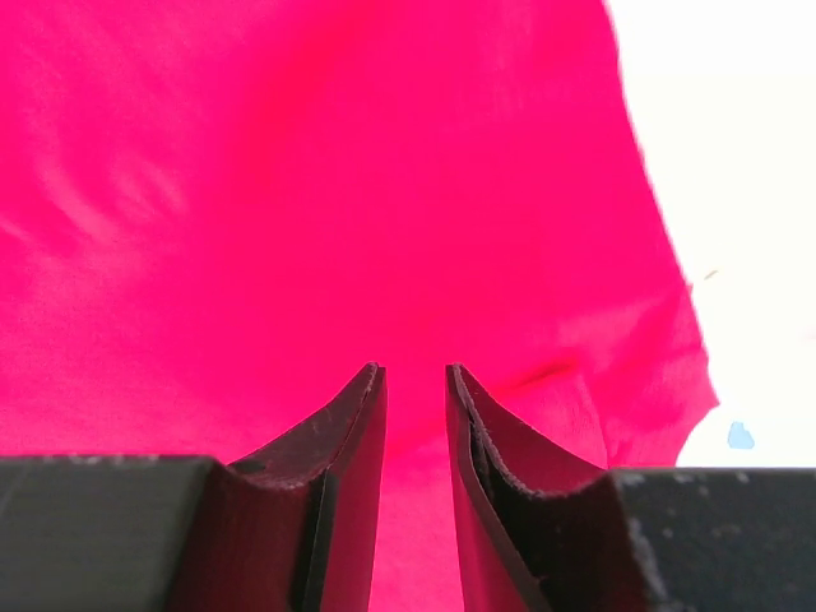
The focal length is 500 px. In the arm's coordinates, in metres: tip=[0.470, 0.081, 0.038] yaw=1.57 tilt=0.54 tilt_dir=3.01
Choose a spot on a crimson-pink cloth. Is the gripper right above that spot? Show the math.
Crimson-pink cloth: pixel (262, 194)
Going straight down, the gripper lands at: (408, 337)
Offset right in the image ~ -0.045 m
Offset up in the image ~ 0.050 m
Image right, in the arm's axes = (cos(yaw), sin(yaw)) = (cos(1.57), sin(1.57)) = (0.001, 1.000)
Image up, in the arm's axes = (-sin(yaw), cos(yaw)) = (-1.000, 0.001)
Move = offset right * image right + offset up * image up = -0.045 * (0.001, 1.000) + 0.050 * (-1.000, 0.001) = (-0.050, -0.045) m
Goal = tip + move = (0.470, 0.081) + (-0.050, -0.045) = (0.420, 0.036) m
Distance to move = sqrt((-0.050)**2 + (-0.045)**2) = 0.067 m
Lined up (within 0.02 m)? 0.067 >= 0.02, so no
